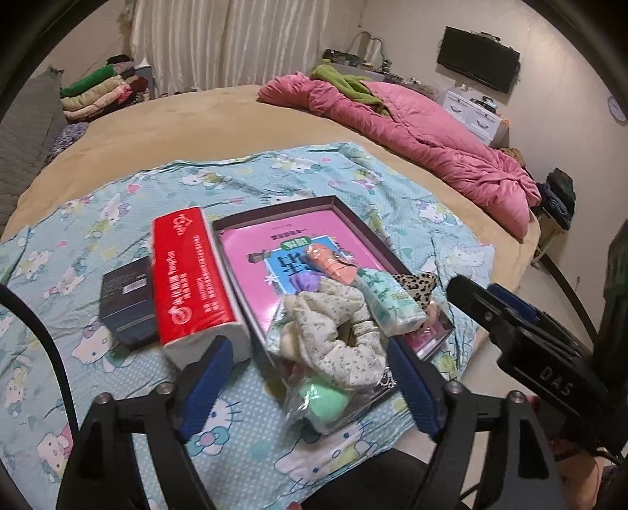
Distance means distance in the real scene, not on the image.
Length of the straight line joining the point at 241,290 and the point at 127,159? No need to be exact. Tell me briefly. roughly 59 cm
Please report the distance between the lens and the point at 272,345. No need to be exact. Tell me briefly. It's roughly 23 cm from the lens.
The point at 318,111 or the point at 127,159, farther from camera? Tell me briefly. The point at 318,111 is further.
